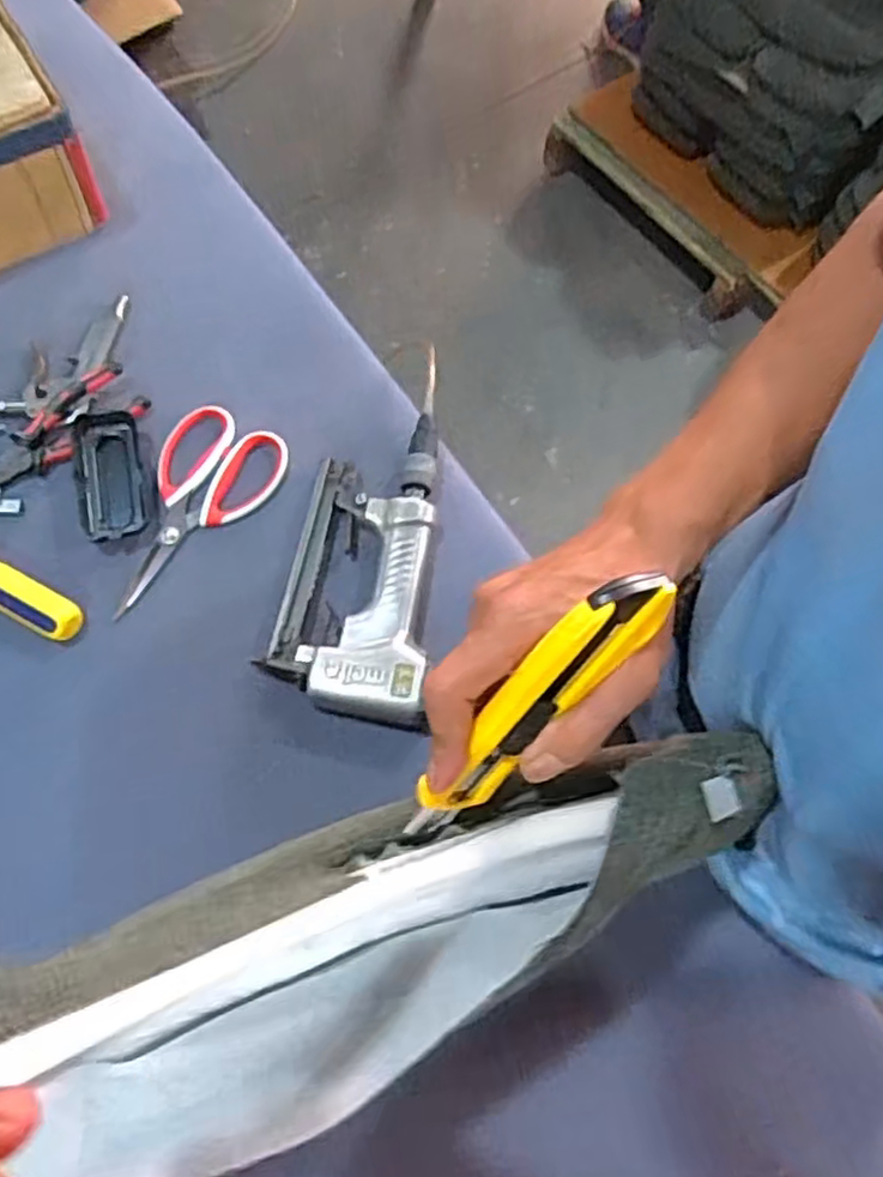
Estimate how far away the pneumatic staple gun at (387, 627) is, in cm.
62.7
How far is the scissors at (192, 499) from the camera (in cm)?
65.0
